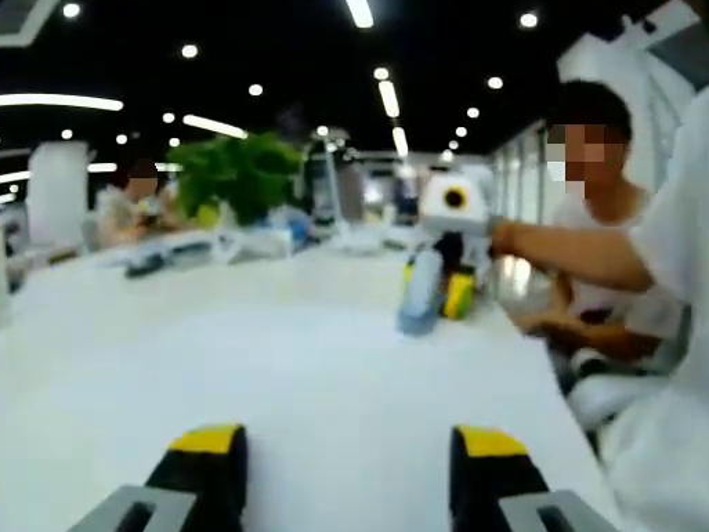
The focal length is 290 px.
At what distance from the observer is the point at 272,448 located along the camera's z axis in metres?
0.109

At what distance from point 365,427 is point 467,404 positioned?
0.058 m

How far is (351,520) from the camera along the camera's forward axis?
0.243 feet

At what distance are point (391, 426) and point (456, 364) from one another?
76mm

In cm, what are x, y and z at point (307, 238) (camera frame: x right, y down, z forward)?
(-10.7, -6.3, 66.5)

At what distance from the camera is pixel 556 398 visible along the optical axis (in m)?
0.132

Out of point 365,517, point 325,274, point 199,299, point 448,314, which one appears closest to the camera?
point 365,517

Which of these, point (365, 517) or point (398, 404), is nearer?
point (365, 517)

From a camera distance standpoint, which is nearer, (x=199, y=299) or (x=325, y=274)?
(x=199, y=299)

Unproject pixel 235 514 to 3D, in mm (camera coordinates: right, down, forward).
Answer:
(-35, 71, 57)

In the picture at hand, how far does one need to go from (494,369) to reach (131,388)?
0.778 feet

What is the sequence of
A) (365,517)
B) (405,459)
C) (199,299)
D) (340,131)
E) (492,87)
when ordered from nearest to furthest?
(365,517)
(405,459)
(199,299)
(492,87)
(340,131)

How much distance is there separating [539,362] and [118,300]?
0.466 m

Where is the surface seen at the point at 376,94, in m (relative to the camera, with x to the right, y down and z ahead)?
(0.340, -2.738, 4.121)

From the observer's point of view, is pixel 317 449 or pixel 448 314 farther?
pixel 448 314

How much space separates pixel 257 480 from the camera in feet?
0.294

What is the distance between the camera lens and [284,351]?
198mm

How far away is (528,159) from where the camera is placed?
164.67 inches

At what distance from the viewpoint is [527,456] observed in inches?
2.86

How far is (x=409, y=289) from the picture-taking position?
22.8cm

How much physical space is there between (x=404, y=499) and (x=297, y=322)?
0.602ft

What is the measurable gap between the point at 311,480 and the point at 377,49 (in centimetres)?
389.5

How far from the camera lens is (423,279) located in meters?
0.230
